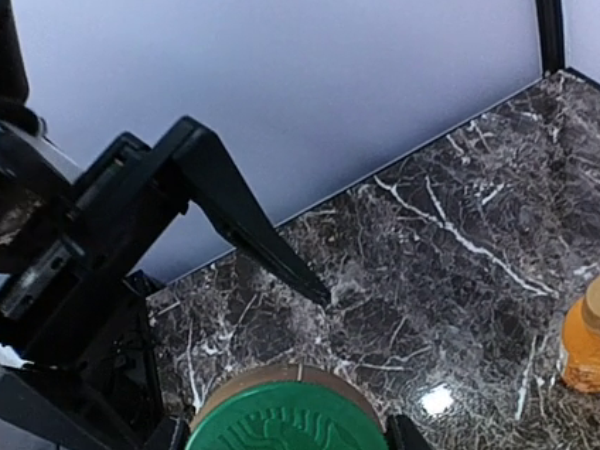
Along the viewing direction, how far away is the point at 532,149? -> roughly 22.3 in
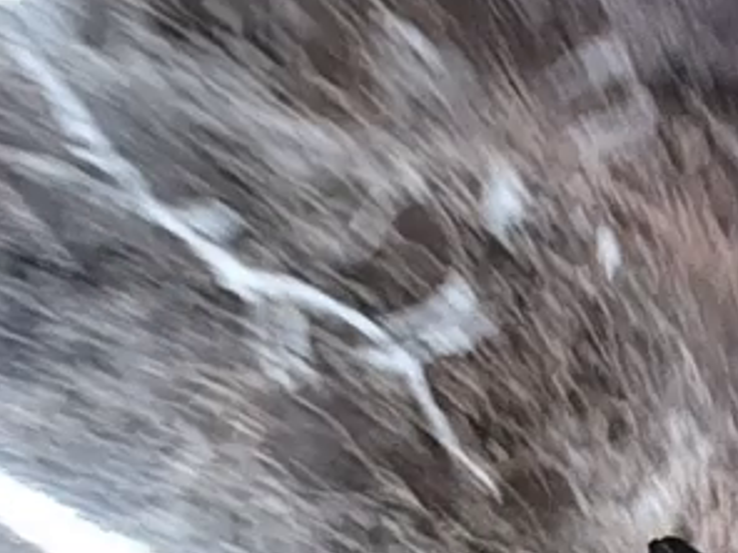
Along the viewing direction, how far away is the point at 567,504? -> roughly 8.9 in
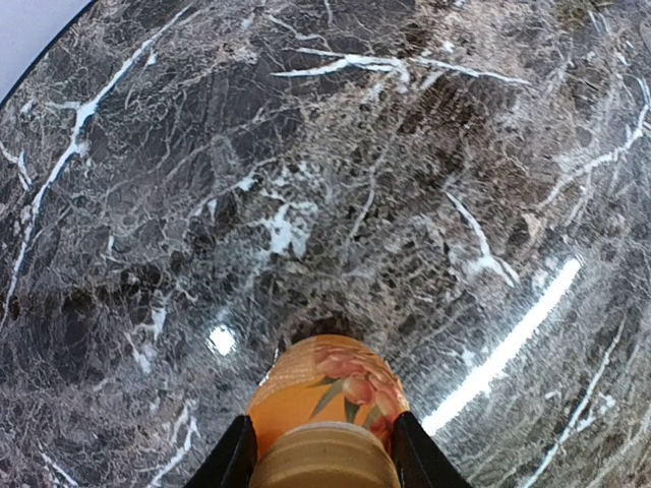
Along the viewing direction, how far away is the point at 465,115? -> roughly 7.5 in
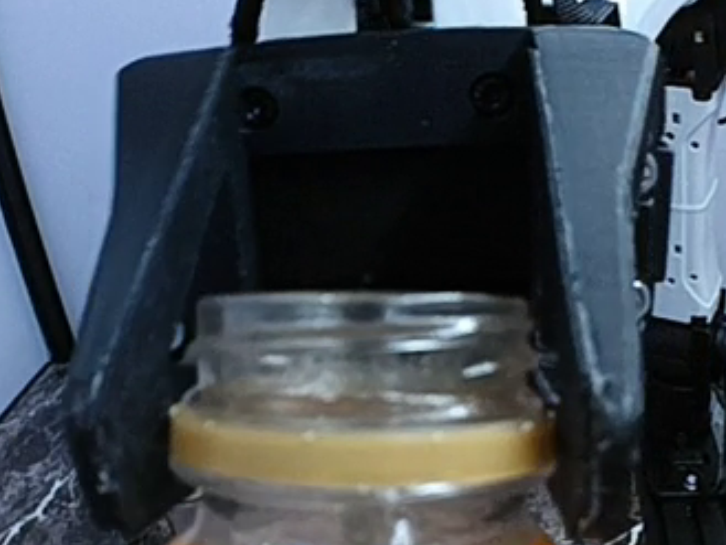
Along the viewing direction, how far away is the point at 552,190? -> roughly 3.2 in
